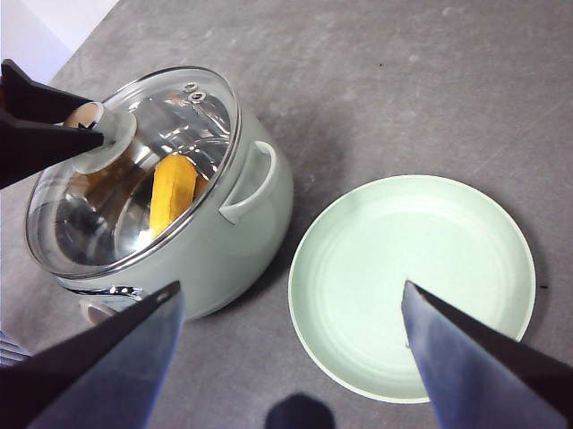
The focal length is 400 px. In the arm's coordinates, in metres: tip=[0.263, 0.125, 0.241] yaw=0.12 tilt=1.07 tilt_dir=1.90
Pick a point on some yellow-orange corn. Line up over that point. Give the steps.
Yellow-orange corn: at (173, 192)
Spot straight below the gripper: (397, 424)
Error right in the image: about -0.187 m
Error up in the image: about 0.211 m
Image right, in the arm's axes = (cos(yaw), sin(yaw)) = (cos(0.12), sin(0.12)) = (0.993, 0.120)
Image up, in the arm's axes = (-sin(yaw), cos(yaw)) = (-0.120, 0.993)
Move = error right * image right + error up * image up = -0.187 * (0.993, 0.120) + 0.211 * (-0.120, 0.993) = (-0.211, 0.187) m
New position = tip + move = (0.263, 0.125) + (-0.211, 0.187) = (0.052, 0.312) m
Length of the move = sqrt((-0.211)^2 + 0.187^2) = 0.282 m
Already lined up (within 0.02 m)? 0.282 >= 0.02, so no
